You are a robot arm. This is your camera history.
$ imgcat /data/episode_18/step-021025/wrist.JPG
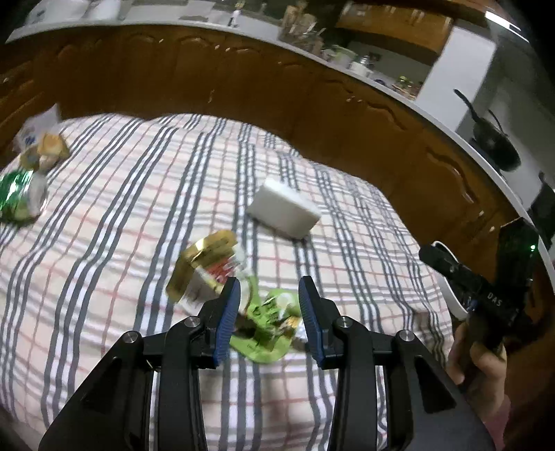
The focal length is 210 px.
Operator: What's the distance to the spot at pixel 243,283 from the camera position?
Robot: 17.5 cm
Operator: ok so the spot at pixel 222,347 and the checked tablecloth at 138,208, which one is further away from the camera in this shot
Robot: the checked tablecloth at 138,208
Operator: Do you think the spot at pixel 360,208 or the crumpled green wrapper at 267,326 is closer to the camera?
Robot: the crumpled green wrapper at 267,326
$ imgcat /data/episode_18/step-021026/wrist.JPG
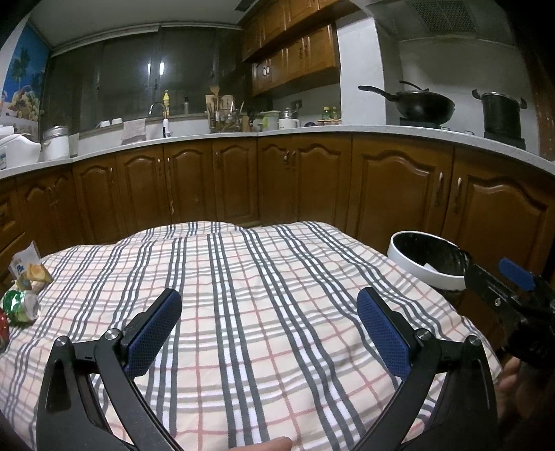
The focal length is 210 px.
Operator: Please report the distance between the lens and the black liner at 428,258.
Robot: 40.0 cm
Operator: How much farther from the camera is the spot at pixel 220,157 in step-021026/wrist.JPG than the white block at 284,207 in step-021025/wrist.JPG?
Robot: 122.1 cm
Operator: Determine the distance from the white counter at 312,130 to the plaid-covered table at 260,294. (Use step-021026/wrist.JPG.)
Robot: 94.6 cm
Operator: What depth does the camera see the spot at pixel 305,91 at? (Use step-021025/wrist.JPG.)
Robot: 128.6 cm
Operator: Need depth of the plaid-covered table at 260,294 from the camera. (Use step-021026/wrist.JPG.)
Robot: 29.6 cm
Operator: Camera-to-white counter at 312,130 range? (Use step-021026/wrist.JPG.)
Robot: 99.4 cm
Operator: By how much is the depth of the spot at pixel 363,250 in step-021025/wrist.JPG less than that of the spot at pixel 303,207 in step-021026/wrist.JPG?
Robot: 92.4 cm
